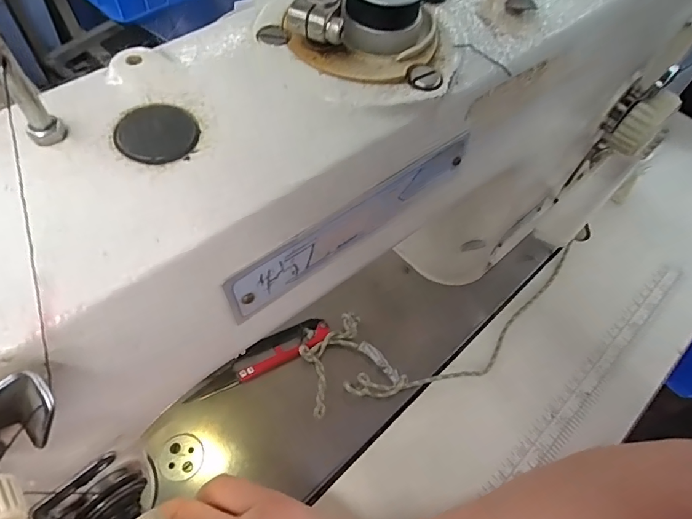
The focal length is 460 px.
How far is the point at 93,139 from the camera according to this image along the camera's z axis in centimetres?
12.1

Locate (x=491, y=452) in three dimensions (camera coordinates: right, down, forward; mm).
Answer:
(95, 126, 299)

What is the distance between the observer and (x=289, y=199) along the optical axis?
128 millimetres

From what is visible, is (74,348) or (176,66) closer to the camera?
(74,348)

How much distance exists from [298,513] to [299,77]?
21.0 centimetres

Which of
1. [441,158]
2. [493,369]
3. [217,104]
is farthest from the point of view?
[493,369]

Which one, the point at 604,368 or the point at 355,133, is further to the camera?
the point at 604,368

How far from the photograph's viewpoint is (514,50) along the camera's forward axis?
0.166m

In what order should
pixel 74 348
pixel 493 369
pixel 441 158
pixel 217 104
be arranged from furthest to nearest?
pixel 493 369
pixel 441 158
pixel 217 104
pixel 74 348

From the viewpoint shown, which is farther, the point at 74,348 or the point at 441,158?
the point at 441,158

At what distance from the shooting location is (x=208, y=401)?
0.302 metres

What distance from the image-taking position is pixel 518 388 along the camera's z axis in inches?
12.80

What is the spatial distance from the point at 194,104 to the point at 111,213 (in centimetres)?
4.1

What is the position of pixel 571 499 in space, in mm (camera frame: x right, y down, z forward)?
(122, 129, 247)

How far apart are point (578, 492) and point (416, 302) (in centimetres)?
21.9

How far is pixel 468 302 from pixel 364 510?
0.696ft

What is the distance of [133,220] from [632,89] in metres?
0.303

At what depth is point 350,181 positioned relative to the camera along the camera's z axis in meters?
0.139

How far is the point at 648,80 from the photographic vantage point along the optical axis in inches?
10.71

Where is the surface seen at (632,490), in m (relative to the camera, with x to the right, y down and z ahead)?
(0.156, 0.126, 0.250)

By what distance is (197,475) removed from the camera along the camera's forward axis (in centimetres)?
28.2

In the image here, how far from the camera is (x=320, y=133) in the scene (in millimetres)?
133
